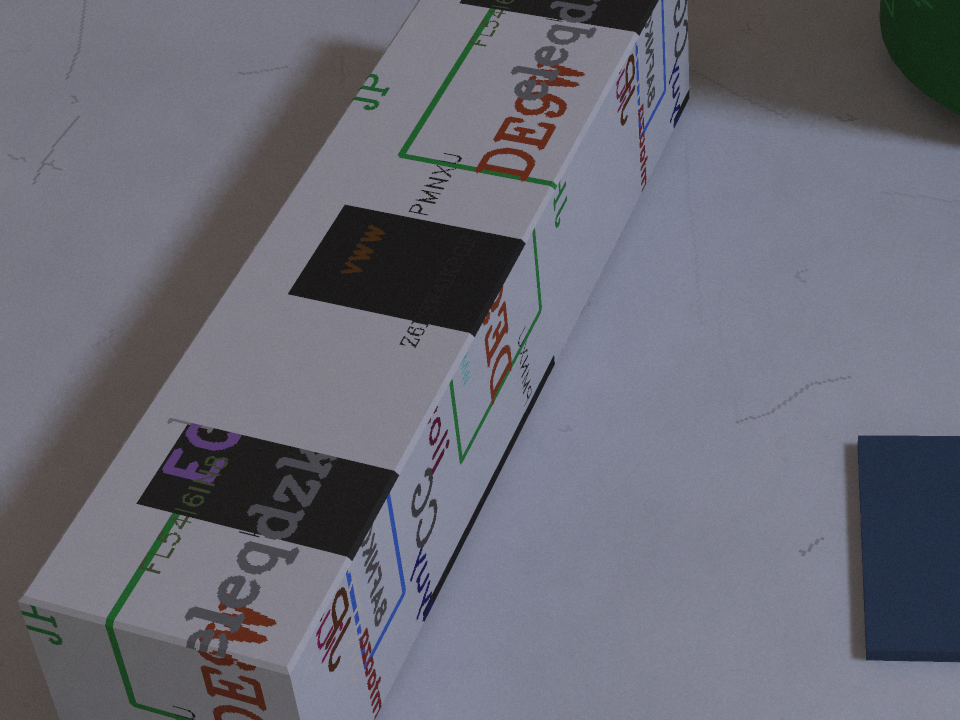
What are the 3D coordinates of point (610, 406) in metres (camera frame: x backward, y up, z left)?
(-0.421, -0.009, -0.024)

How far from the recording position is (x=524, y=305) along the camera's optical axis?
403 millimetres

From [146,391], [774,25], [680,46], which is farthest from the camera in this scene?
[774,25]

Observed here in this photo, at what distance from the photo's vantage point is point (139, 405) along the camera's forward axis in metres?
0.431

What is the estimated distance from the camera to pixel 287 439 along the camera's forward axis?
36.6 cm

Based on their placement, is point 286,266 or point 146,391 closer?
point 286,266

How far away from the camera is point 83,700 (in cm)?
36.1

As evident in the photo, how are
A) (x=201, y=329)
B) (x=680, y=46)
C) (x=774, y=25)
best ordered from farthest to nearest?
(x=774, y=25), (x=680, y=46), (x=201, y=329)

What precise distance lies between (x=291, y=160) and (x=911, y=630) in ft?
0.583

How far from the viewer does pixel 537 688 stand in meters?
0.375

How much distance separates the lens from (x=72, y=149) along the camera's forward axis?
1.606ft

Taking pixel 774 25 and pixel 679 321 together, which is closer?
pixel 679 321

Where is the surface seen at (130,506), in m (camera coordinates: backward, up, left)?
(-0.358, -0.023, 0.056)

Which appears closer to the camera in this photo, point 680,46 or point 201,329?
point 201,329

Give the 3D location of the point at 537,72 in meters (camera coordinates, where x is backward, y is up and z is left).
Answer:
(-0.430, 0.055, -0.011)

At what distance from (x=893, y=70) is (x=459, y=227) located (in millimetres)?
132

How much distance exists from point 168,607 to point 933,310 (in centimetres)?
16.8

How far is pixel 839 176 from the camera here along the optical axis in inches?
18.19

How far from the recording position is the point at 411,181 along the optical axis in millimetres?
410

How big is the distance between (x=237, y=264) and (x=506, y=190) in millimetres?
76

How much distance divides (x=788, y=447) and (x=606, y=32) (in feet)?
0.296

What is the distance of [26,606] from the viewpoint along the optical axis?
347 millimetres

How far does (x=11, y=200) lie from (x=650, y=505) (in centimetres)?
16.3
